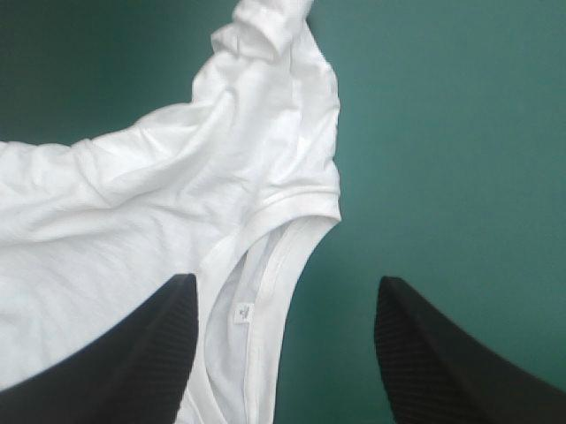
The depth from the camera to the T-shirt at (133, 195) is 35.2 centimetres.
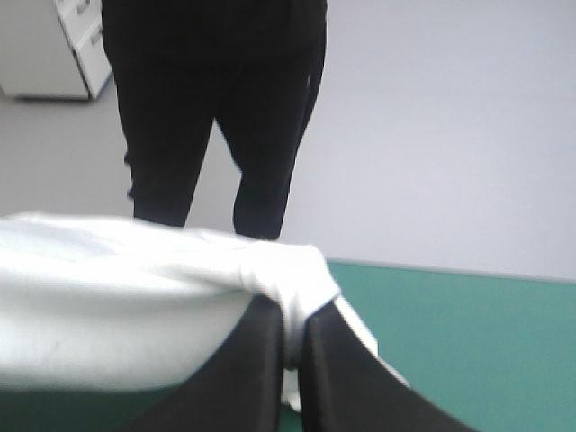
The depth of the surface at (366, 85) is 201.9 centimetres.
